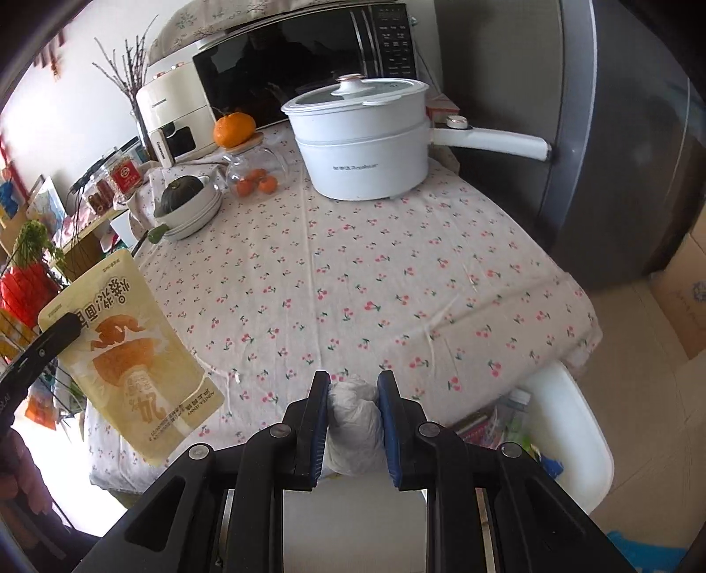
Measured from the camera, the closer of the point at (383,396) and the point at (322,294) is the point at (383,396).
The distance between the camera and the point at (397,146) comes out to 32.8 centimeters.
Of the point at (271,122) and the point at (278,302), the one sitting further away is the point at (271,122).
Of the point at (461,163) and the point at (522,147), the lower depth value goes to the point at (522,147).
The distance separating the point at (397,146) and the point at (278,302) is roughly 27.0 centimeters.
